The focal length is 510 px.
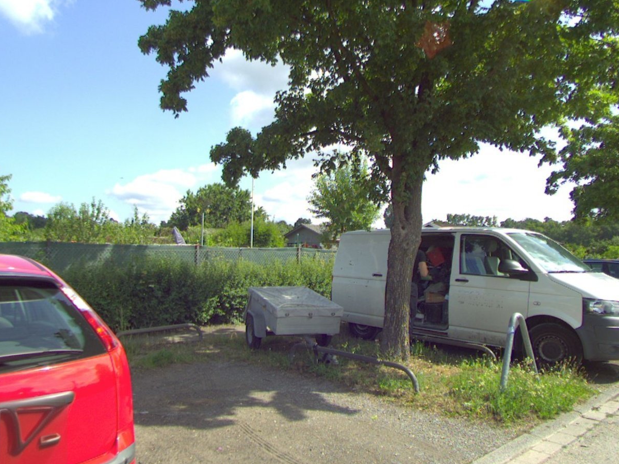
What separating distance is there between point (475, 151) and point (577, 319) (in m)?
2.48

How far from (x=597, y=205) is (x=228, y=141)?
48.6 ft

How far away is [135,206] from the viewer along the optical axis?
22.2m

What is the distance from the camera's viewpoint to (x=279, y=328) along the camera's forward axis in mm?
6956

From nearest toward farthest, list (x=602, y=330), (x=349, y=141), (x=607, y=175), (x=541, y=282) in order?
1. (x=602, y=330)
2. (x=541, y=282)
3. (x=349, y=141)
4. (x=607, y=175)

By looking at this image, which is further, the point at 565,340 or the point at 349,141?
the point at 349,141

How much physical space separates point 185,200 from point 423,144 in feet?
183

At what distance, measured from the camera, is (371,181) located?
6783 millimetres

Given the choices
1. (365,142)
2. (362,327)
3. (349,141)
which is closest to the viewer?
(365,142)

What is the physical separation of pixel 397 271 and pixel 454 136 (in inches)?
77.3

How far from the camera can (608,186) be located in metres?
16.1

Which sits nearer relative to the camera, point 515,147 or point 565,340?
point 515,147

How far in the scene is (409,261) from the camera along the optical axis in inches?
264

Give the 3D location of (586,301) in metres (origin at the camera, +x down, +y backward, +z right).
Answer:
(0.83, -6.69, 3.35)

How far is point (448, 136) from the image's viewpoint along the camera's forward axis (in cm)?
728

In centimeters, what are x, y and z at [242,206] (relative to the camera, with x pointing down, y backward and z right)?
(-290, -6020, -794)

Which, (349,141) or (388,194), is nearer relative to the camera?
(388,194)

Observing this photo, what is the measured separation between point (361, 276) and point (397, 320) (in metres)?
2.34

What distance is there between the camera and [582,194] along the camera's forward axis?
62.6ft

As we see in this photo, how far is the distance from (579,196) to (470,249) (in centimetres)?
1299

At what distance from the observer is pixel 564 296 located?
684 centimetres

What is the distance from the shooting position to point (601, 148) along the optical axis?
16.9 metres

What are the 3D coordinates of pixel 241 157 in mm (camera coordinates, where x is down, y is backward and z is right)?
(-1233, -8773, -1173)
